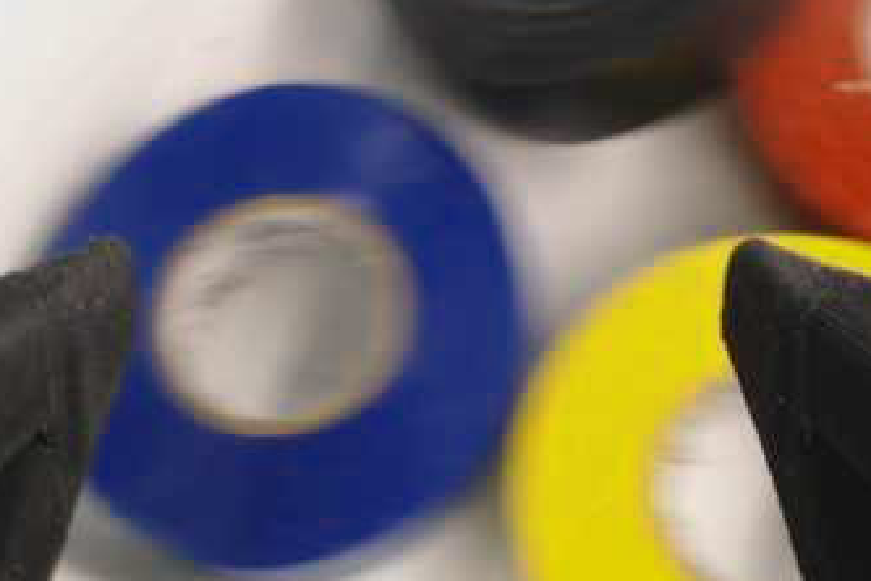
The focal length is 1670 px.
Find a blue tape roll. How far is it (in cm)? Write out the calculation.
Location: (241, 498)
Edges: (266, 90), (327, 555)
Size in the image = √((327 - 266)² + (555 - 90)²) = 469 px
Physical size ≈ 7.2 cm
Depth = focal length × physical size / size in the image = 1670 × 7.2 / 469 = 25.6 cm
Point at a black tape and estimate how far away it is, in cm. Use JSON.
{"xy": [587, 56], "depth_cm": 23.7}
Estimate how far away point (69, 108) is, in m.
0.27
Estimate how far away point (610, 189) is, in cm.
26.1
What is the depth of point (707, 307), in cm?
23.7
